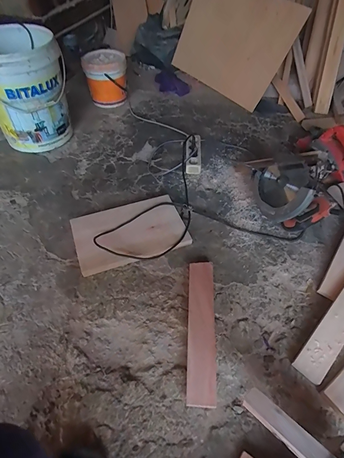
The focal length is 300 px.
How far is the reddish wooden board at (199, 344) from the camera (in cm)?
73.9
